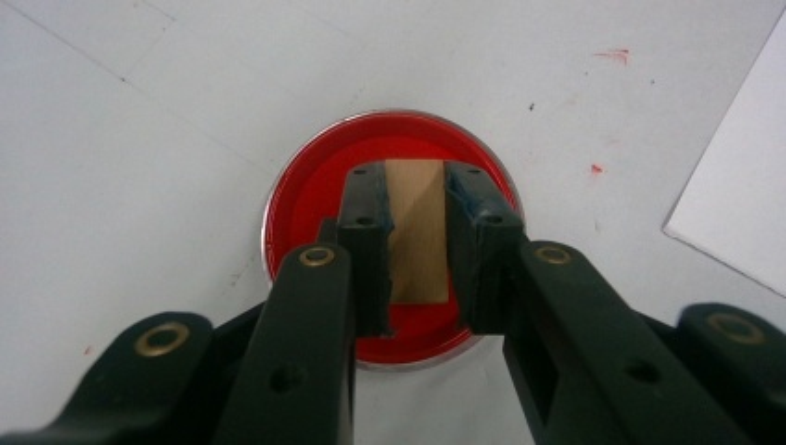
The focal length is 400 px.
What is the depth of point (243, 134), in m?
0.14
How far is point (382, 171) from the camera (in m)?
0.10
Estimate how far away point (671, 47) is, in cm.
13.9
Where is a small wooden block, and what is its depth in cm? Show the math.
Pixel: (418, 230)
Opposite edges: (414, 161), (419, 303)
Apparent span = √((419 − 414)² + (303 − 161)²) = 142 px
Actual span ≈ 3.7 cm
Distance from the camera = focal length × actual span ÷ apparent span = 400 × 3.7 ÷ 142 = 10.4 cm
